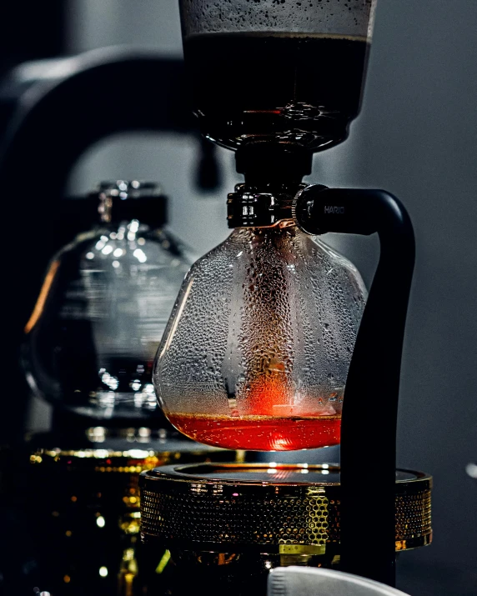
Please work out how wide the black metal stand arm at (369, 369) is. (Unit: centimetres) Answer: Roughly 2.1 cm.
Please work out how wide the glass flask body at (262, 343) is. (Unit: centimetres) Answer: Roughly 10.1 cm.
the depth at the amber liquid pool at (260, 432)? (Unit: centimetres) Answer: 73.0 cm.
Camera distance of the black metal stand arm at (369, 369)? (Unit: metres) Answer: It's about 0.690 m away.
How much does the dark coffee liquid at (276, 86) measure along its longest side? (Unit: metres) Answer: That's around 0.076 m.
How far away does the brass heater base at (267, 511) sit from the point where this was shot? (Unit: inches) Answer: That's 28.1 in.
